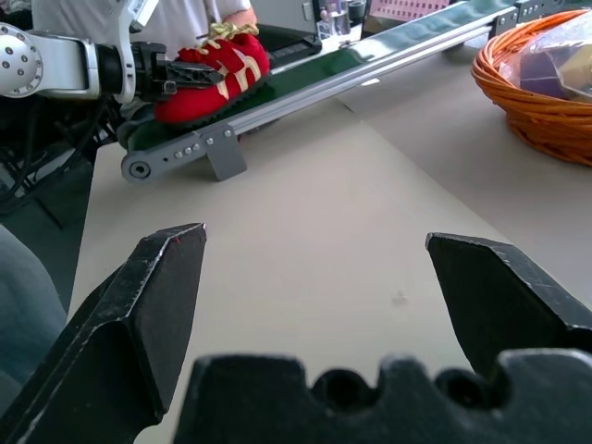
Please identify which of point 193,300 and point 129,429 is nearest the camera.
Point 129,429.

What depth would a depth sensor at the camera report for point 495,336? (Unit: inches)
~2.9 inches.

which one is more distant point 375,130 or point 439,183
Point 375,130.

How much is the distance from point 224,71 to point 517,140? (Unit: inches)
~12.8 inches.

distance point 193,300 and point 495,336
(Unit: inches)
~2.7 inches.

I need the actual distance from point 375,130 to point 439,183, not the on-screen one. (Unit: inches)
~5.8 inches.

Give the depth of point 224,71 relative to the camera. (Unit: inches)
~16.3 inches.

